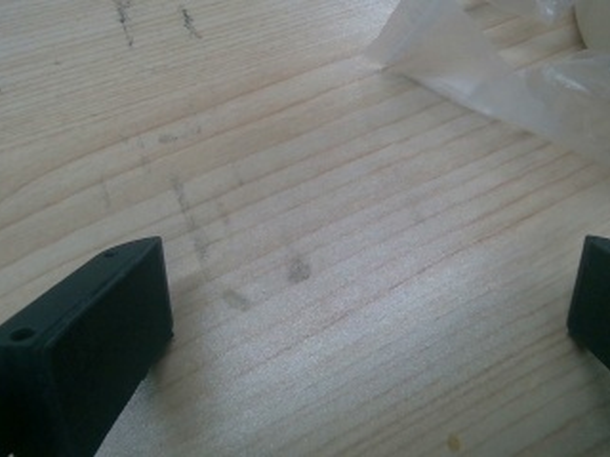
Q: Which one's nearer, the point at (487, 379) or the point at (132, 259)?
A: The point at (132, 259)
Q: Determine whether the point at (254, 349) or the point at (88, 96) is closer to the camera.
A: The point at (254, 349)
Q: By what amount is the point at (544, 40) deeper than the point at (305, 381)? Answer in m.
A: 0.05 m
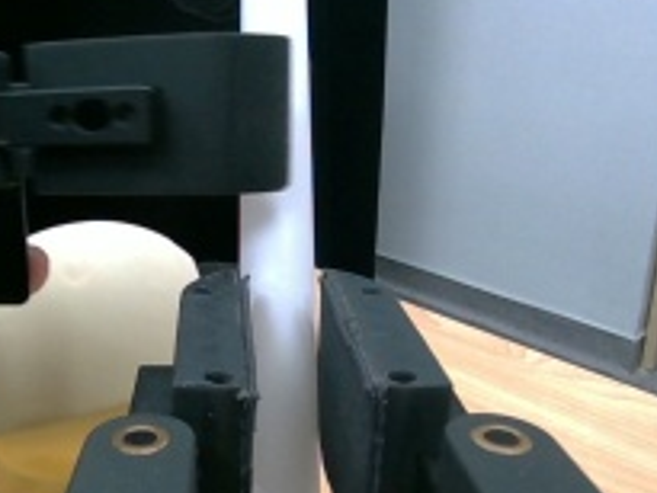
Q: Which one's nearer, the point at (392, 491) or the point at (604, 248)?
A: The point at (392, 491)
Q: Determine whether the point at (136, 107) or the point at (572, 376) is closer to the camera.
A: The point at (136, 107)
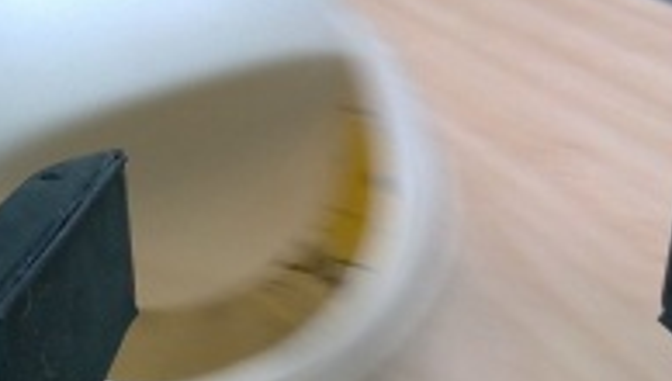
Q: Which one's nearer, the point at (448, 334) or the point at (420, 81)?
A: The point at (448, 334)
Q: Determine whether the point at (628, 43) or the point at (237, 181) is closer to the camera.
A: The point at (237, 181)
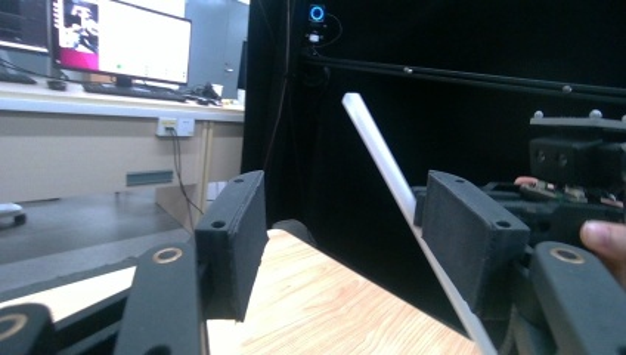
Q: Which one's nearer, the point at (127, 148) or the point at (25, 111)?
A: The point at (25, 111)
Q: Determine whether the point at (350, 52) or the point at (179, 51) is closer to the camera.
A: The point at (350, 52)
